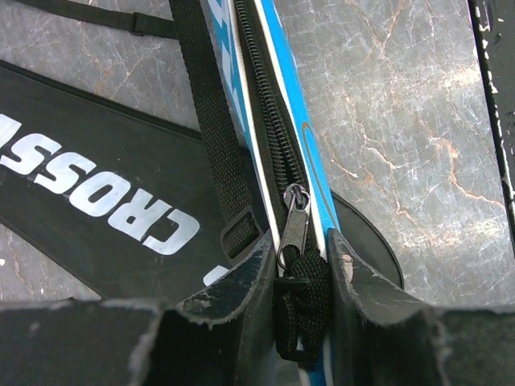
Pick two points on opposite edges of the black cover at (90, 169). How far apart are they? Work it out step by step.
True span ≈ 17.6 cm
Edge pixels: (57, 262), (115, 104)
Apparent span = √((115 - 57)² + (262 - 104)²) = 168 px
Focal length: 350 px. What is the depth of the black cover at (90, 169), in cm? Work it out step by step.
Distance from the camera = focal length · true span / apparent span = 350 · 17.6 / 168 = 36.7 cm
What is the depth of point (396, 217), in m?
0.37
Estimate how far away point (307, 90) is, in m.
0.37
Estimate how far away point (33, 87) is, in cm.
36.7
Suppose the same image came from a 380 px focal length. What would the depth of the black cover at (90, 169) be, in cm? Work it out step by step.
Distance from the camera = focal length · true span / apparent span = 380 · 17.6 / 168 = 39.8 cm
